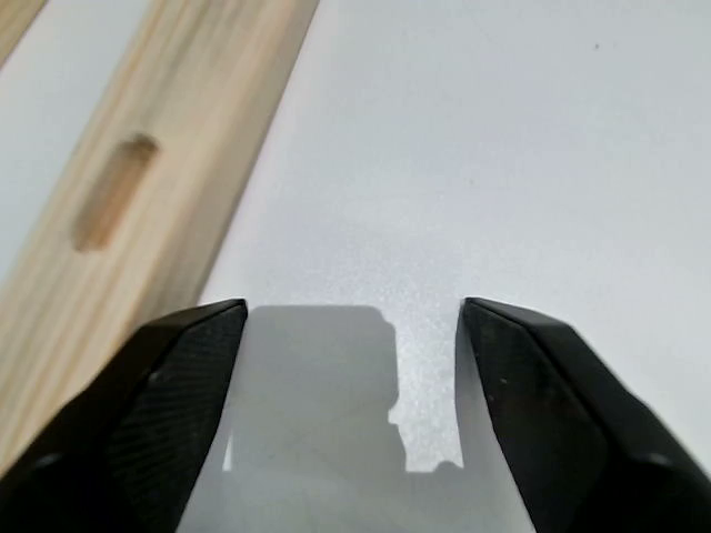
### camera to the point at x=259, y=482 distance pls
93 mm

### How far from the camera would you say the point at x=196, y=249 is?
105 mm

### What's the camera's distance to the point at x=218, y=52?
114 mm

